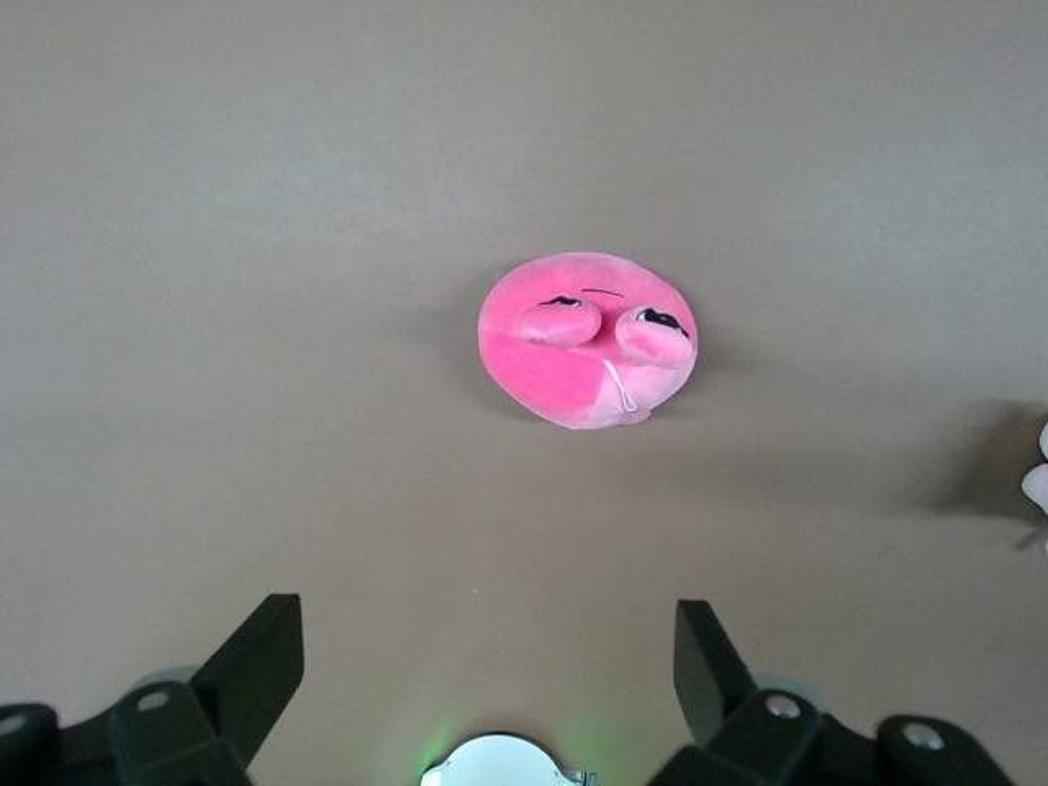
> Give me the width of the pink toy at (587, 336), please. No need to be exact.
177 mm or so.
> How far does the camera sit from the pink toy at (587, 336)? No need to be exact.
It's roughly 445 mm from the lens.
